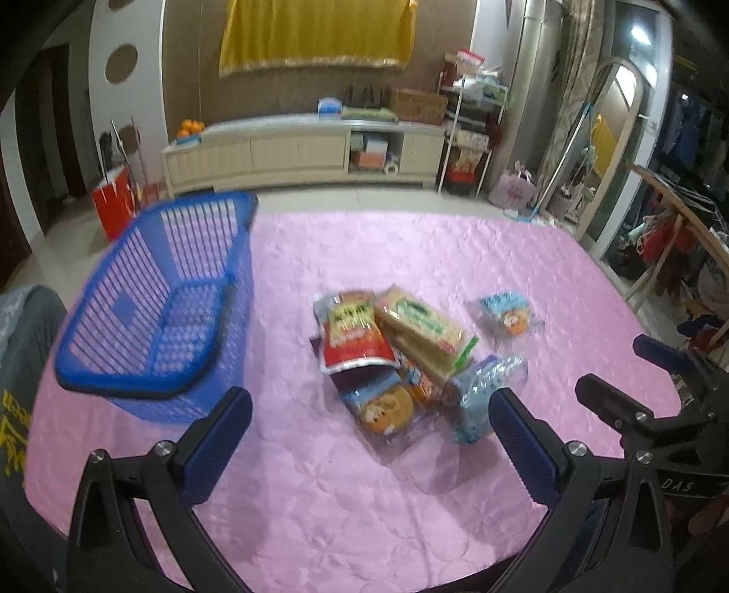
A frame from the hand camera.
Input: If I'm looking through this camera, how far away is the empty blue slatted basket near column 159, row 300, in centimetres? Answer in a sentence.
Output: The empty blue slatted basket near column 159, row 300 has a depth from the camera of 31.0 centimetres.
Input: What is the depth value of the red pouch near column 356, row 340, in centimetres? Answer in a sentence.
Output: In camera coordinates, the red pouch near column 356, row 340 has a depth of 27.6 centimetres.
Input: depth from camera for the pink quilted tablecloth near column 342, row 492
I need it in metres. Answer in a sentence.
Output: The depth of the pink quilted tablecloth near column 342, row 492 is 0.198 metres.
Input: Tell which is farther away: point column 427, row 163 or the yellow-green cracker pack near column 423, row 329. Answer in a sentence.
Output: Of point column 427, row 163 and the yellow-green cracker pack near column 423, row 329, the one with the larger depth is point column 427, row 163.
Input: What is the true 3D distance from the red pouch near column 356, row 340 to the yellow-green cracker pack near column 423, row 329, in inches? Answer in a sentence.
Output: Going straight from the red pouch near column 356, row 340 to the yellow-green cracker pack near column 423, row 329 covers 2.9 inches.
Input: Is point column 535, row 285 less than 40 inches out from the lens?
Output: Yes.
